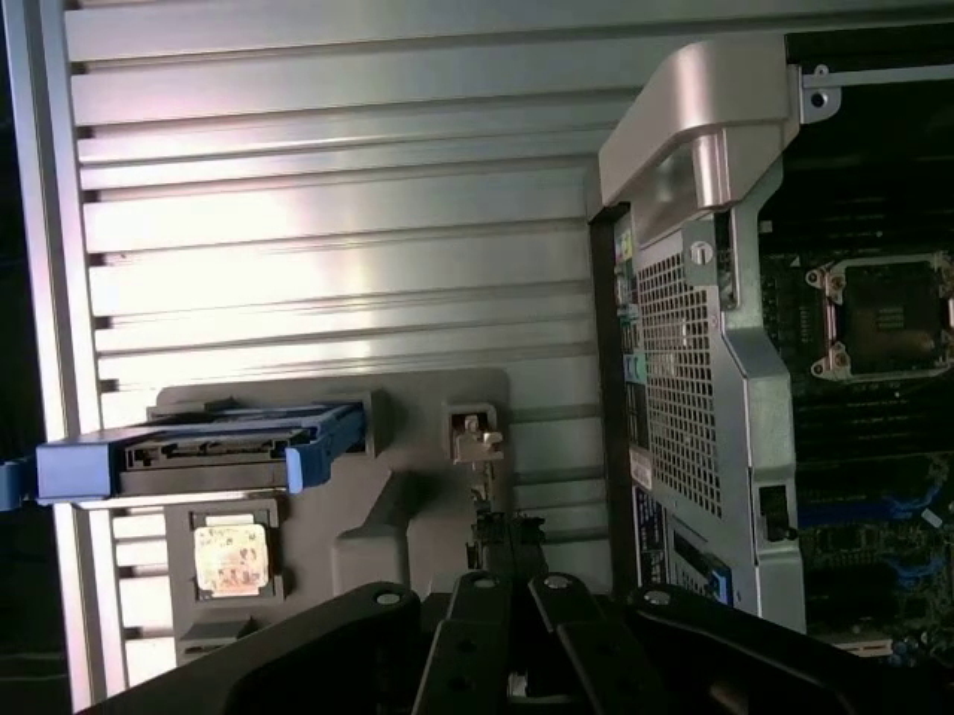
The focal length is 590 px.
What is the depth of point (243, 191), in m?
0.371
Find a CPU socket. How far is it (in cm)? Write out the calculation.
Location: (889, 306)
Edge pixels: (878, 258), (885, 379)
Size in pixels = sqrt((885 - 878)^2 + (379 - 258)^2) = 121 px
Real size: about 7.5 cm
Depth = focal length * real size / size in pixels = 590 * 7.5 / 121 = 36.6 cm
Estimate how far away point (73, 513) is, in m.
0.373
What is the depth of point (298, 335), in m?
0.375
